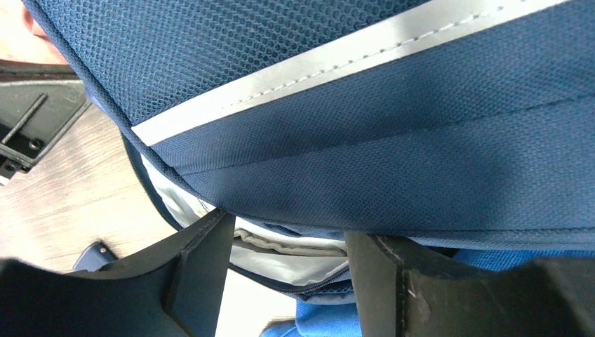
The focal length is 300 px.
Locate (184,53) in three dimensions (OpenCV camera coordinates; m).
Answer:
(-0.033, -0.036, 0.091)

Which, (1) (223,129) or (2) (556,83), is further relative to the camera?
(1) (223,129)

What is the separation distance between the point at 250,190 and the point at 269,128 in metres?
0.029

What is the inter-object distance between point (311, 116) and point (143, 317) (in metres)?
0.064

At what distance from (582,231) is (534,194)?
0.052ft

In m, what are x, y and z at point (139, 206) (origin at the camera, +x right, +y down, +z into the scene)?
(-0.184, 0.040, 0.359)

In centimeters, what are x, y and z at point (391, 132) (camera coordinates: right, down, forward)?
(2.7, -1.1, 8.3)

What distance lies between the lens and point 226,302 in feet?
1.194

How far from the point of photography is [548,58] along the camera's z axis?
6.3 cm

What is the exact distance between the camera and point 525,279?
0.039 meters

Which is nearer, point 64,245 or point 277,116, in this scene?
point 277,116

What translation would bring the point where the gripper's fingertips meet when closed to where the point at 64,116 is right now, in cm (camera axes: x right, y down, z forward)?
(-16.6, -6.0, 7.3)

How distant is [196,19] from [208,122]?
3.1 cm

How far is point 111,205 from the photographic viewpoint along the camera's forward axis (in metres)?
0.377

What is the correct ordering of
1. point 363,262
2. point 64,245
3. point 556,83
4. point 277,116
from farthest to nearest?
point 64,245, point 363,262, point 277,116, point 556,83

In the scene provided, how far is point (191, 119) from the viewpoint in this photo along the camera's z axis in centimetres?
10.2

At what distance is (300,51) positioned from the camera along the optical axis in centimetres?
8.1

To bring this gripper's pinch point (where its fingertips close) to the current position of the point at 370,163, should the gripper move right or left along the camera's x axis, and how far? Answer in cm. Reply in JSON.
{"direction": "right", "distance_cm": 2.6}

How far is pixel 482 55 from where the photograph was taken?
66 millimetres

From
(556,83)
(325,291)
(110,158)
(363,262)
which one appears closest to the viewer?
(556,83)

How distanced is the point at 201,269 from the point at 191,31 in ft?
0.236

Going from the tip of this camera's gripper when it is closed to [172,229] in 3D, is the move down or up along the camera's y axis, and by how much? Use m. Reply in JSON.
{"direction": "down", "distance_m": 0.049}

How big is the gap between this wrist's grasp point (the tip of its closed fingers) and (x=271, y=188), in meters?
0.043

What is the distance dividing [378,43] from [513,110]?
35 millimetres

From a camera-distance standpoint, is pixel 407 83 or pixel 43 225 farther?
pixel 43 225

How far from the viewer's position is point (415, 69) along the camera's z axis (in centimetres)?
7.2

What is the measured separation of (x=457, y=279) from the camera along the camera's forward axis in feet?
0.158
